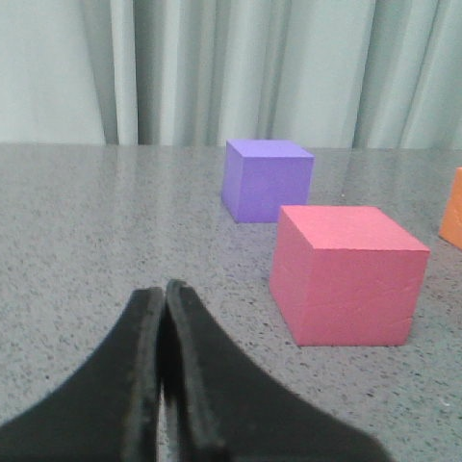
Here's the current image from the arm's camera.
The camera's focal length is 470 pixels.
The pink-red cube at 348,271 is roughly 8 cm across.
